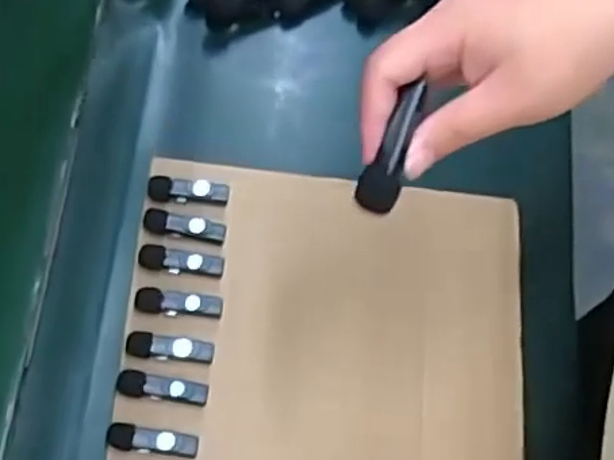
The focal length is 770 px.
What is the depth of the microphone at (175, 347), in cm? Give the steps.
Opposite edges: (125, 343), (214, 356)
Actual size across the line of sight ≈ 6.6 cm
Size in pixels = √((214 − 125)² + (356 − 343)²) = 90 px
Distance = focal length × actual size / size in pixels = 770 × 6.6 / 90 = 56.5 cm
